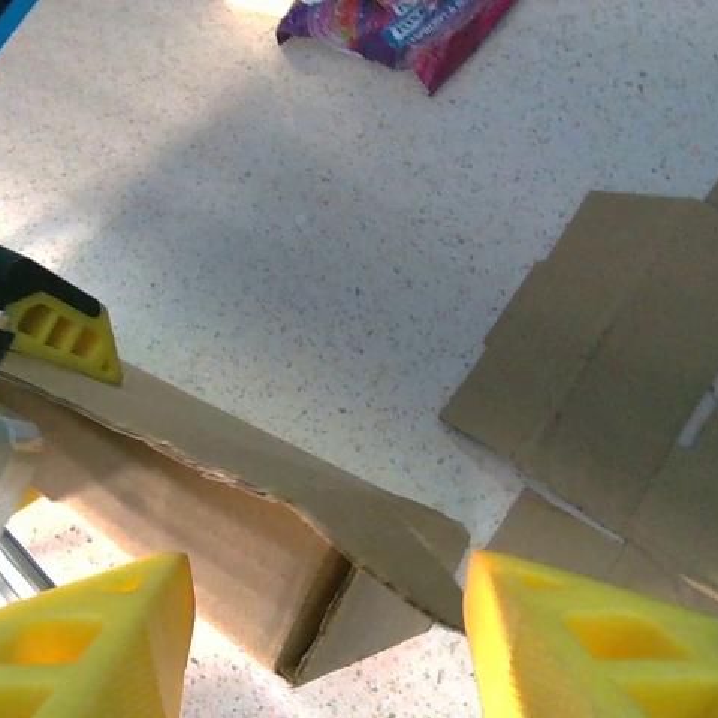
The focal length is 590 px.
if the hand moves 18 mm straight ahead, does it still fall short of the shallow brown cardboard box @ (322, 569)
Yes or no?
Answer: yes
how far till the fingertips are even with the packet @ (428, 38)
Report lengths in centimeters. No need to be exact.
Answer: 35 cm
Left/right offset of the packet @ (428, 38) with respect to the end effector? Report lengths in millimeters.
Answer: right by 66 mm
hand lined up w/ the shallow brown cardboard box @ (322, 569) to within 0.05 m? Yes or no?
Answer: yes
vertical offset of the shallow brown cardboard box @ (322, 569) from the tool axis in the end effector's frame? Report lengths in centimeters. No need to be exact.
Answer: down by 3 cm
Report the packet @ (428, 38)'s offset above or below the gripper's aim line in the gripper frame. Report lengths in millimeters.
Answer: up by 95 mm
